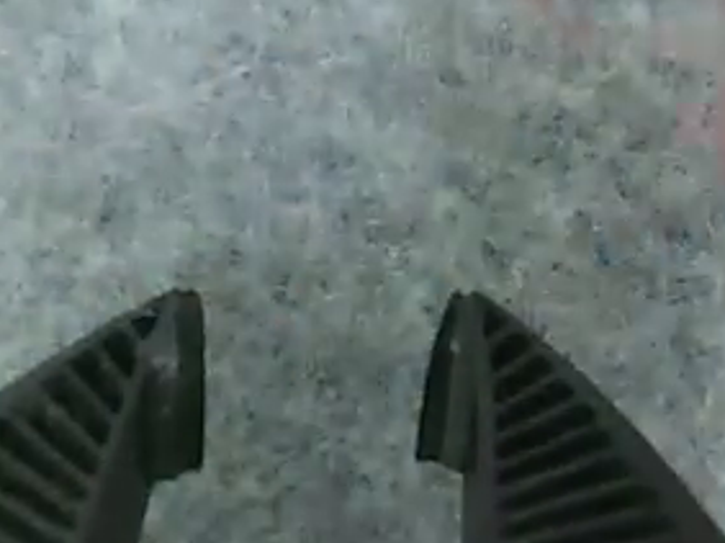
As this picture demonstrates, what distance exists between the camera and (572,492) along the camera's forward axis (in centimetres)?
9.9

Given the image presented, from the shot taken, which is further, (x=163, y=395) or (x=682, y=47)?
(x=682, y=47)

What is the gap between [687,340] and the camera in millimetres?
158

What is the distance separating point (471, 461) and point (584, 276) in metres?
0.05

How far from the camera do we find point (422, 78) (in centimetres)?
14.6

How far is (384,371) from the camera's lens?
5.71 inches

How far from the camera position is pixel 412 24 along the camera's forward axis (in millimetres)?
146

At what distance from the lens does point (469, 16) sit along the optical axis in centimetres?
14.8

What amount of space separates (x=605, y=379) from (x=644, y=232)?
0.02m

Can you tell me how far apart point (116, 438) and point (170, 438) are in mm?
12

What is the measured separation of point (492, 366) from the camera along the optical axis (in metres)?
0.12

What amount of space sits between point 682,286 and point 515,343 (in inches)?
1.84

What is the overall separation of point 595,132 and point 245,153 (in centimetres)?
4.7

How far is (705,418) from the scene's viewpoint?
6.27 inches

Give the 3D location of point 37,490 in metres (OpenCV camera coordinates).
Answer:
(-0.028, 0.018, 0.099)

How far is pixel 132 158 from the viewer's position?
0.442 ft

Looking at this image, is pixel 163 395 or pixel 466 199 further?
pixel 466 199

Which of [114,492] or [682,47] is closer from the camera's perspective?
[114,492]

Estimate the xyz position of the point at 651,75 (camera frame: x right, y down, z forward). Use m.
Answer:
(0.039, -0.026, 0.156)

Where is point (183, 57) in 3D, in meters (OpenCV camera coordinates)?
(-0.021, -0.026, 0.136)

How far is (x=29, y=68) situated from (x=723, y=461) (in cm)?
10.3
